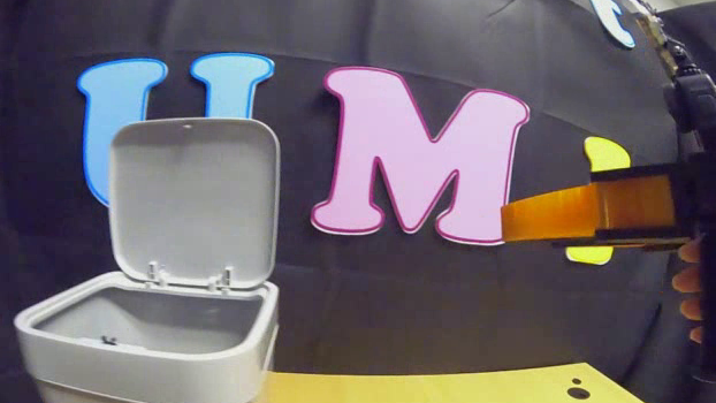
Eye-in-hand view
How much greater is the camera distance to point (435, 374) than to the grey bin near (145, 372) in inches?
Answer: 19.7 in
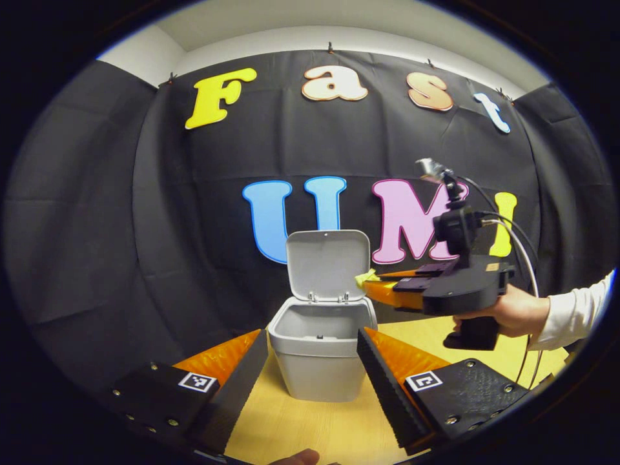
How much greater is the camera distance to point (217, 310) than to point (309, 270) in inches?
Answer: 11.1 in
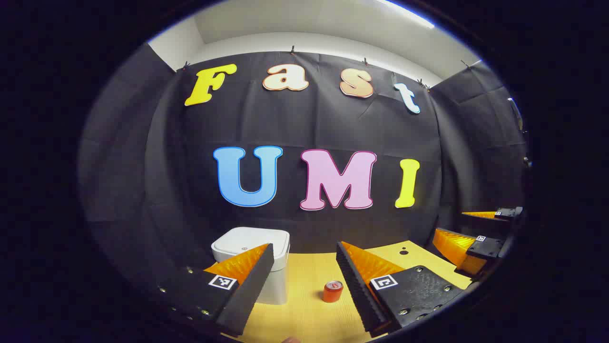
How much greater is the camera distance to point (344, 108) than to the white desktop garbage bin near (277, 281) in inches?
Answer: 14.1 in
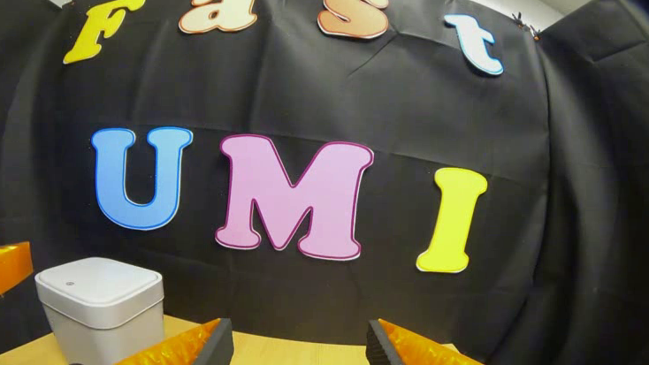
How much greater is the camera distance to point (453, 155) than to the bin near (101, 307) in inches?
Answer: 16.4 in
